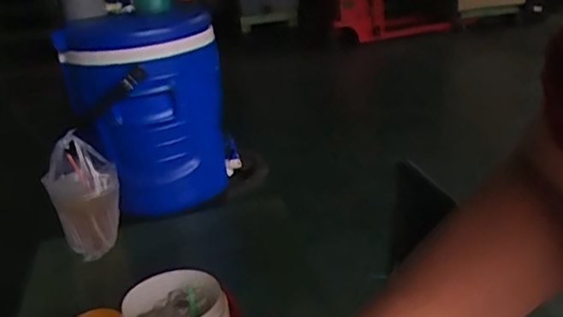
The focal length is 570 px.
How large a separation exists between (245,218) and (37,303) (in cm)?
75.8

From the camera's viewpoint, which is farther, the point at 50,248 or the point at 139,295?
the point at 50,248

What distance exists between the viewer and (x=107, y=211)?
3.454 ft

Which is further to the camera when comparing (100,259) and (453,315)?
(100,259)

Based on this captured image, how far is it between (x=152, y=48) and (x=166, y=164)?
0.824ft

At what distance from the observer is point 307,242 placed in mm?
1938

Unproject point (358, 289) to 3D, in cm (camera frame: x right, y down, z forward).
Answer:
(27.8, 46.8, 204.2)

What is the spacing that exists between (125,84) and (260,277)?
0.81 metres

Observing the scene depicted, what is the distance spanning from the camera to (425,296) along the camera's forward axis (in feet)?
0.98

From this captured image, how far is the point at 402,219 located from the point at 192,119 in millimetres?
509

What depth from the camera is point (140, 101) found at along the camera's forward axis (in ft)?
3.66

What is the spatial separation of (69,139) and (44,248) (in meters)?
0.20

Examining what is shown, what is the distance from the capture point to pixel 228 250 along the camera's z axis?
1.64m

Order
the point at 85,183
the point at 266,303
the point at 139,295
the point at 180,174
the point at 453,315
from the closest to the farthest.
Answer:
1. the point at 453,315
2. the point at 139,295
3. the point at 85,183
4. the point at 180,174
5. the point at 266,303

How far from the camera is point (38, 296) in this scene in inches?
40.10

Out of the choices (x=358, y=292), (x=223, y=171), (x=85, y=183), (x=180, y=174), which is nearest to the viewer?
(x=85, y=183)

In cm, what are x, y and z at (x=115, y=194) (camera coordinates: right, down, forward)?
(-30.4, 6.7, 104.6)

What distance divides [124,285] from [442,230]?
0.93 meters

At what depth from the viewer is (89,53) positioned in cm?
105.0

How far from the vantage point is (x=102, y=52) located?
3.392 feet

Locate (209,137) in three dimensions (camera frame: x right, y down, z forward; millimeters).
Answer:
(-164, -47, 1288)

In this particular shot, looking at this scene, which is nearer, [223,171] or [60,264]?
[60,264]

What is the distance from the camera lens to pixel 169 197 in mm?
1209
